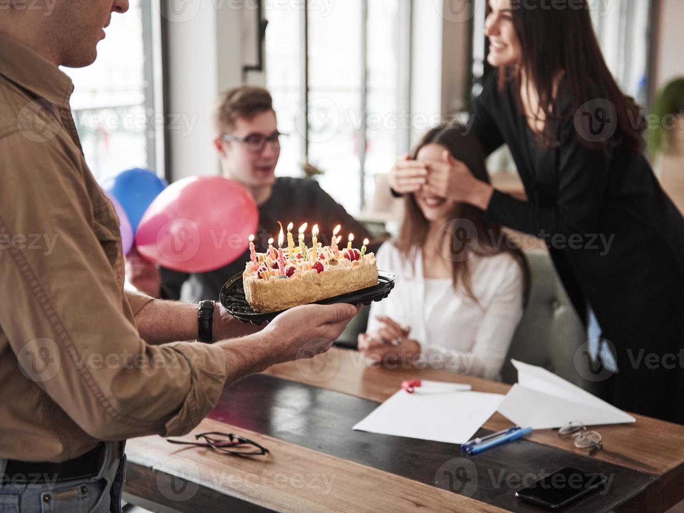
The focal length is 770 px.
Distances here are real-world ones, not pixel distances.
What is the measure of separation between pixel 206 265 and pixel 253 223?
0.17 meters

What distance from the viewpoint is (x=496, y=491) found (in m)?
1.22

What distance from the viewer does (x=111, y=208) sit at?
3.14 ft

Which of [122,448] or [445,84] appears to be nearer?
[122,448]

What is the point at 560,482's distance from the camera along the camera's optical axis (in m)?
1.23

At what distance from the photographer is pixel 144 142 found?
10.3 feet

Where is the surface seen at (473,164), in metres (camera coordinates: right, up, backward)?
(0.39, 0.27, -2.31)

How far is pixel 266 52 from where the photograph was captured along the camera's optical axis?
3513 mm

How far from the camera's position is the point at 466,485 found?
1.24 m

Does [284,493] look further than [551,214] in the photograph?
No

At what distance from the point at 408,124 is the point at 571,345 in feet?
11.3

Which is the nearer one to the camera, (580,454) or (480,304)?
(580,454)

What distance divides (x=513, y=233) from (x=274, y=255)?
2.89m

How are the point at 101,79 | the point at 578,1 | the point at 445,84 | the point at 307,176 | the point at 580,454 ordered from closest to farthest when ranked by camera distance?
the point at 580,454, the point at 578,1, the point at 101,79, the point at 307,176, the point at 445,84

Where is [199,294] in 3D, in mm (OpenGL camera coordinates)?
(-479, -128, -2611)

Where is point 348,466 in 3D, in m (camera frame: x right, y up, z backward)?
(0.01, -0.36, -1.32)

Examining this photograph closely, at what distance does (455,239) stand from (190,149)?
1.40 m

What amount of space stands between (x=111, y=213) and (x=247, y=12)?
2410mm

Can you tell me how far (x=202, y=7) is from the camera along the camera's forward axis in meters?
3.03

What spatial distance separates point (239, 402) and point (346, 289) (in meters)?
0.47

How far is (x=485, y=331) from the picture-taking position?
6.95 feet

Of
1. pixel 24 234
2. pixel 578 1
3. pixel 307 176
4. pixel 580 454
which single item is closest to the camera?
pixel 24 234

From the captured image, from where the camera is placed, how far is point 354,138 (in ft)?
16.7
